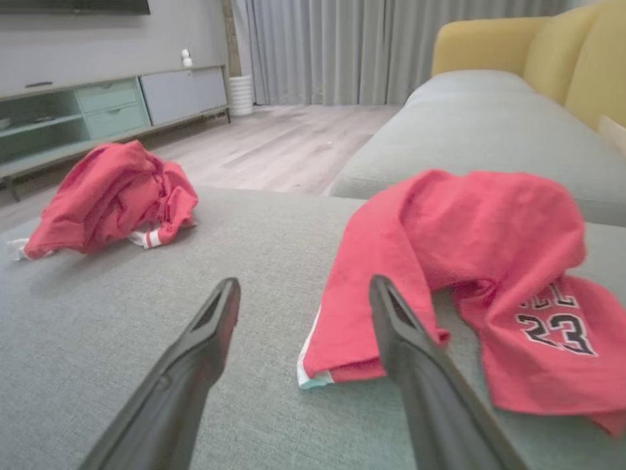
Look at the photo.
Q: Given 2000 mm, is the spot at 304,105 nearer the camera than that? Answer yes or no.
A: No.
Q: I'd like to know which is nearer the camera: the spot at 234,42 or the spot at 315,198.
A: That would be the spot at 315,198.
Q: Could you figure out which of the spot at 229,301 and the spot at 319,318 is farther away?
A: That's the spot at 319,318.
Q: What depth does the camera see the spot at 600,222 at?
A: 492 mm, roughly.
Q: How far from the camera would you say the spot at 191,262 is?
A: Roughly 295 mm from the viewpoint.
Q: Taking depth into account, what's the distance between the spot at 315,198 and the spot at 234,42?
A: About 3355 mm, straight-line.
